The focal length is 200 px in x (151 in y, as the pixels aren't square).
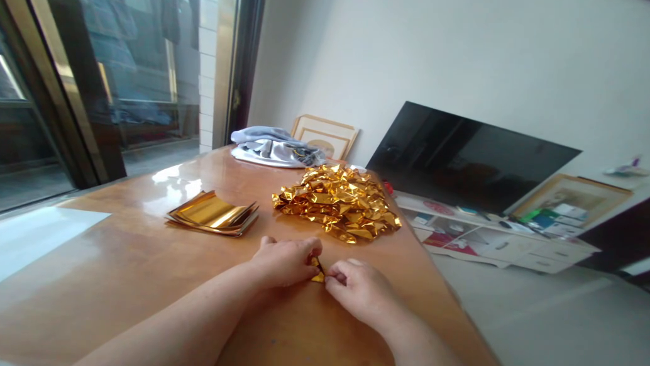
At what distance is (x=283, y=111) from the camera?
1562 millimetres

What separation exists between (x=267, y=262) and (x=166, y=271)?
0.541 feet

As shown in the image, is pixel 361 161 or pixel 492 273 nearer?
pixel 361 161

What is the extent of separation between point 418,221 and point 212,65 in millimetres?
1945

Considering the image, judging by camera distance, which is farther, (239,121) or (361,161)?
(361,161)

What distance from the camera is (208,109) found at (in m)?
1.334

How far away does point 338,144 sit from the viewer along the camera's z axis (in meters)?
1.638

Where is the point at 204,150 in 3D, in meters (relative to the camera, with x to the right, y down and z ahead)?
(-0.896, -0.315, 1.477)

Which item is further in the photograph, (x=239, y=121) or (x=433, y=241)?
(x=433, y=241)

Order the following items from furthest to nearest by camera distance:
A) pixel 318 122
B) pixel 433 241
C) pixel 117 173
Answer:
pixel 433 241, pixel 318 122, pixel 117 173

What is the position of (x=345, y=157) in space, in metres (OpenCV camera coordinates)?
(0.156, -0.259, 1.658)

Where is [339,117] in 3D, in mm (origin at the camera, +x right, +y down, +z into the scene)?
(103, -640, 1586)

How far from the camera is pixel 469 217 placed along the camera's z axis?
1.615 m

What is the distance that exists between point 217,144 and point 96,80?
0.908 m

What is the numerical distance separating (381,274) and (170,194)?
2780mm

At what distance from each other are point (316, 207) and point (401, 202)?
1.338 metres

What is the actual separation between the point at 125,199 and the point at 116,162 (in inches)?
14.64

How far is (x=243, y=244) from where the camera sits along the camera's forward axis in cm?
36.5

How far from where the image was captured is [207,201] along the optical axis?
1.396 feet

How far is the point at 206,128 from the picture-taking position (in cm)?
140.1

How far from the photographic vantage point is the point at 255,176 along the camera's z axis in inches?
49.38

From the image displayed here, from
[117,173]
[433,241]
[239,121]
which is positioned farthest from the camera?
[433,241]

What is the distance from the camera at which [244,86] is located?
1234 millimetres
